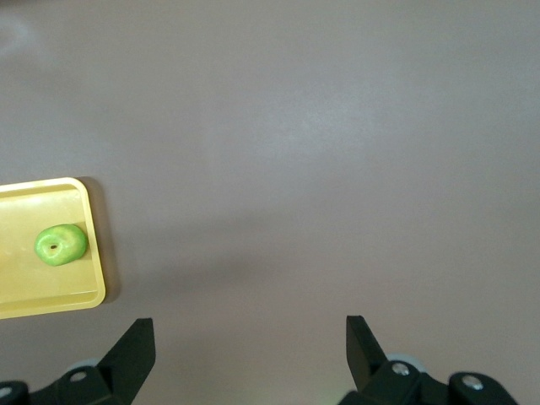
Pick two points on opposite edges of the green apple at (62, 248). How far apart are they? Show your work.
Physical size ≈ 7.1 cm
Edge pixels: (55, 226), (67, 262)
Apparent size = √((67 - 55)² + (262 - 226)²) = 38 px
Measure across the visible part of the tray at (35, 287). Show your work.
Physical size ≈ 26.6 cm
Edge pixels: (37, 180), (53, 311)
Apparent size = √((53 - 37)² + (311 - 180)²) = 132 px
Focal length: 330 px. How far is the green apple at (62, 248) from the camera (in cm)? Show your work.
Depth = focal length × physical size / apparent size = 330 × 7.1 / 38 = 61.7 cm
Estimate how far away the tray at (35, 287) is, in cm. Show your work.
Depth = focal length × physical size / apparent size = 330 × 26.6 / 132 = 66.5 cm
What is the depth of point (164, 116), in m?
0.638
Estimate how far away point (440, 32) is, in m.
0.617
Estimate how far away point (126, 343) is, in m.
0.124
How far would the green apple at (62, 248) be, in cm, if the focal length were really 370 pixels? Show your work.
Depth = focal length × physical size / apparent size = 370 × 7.1 / 38 = 69.1 cm
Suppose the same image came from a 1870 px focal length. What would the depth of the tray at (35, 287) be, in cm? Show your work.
Depth = focal length × physical size / apparent size = 1870 × 26.6 / 132 = 376.8 cm
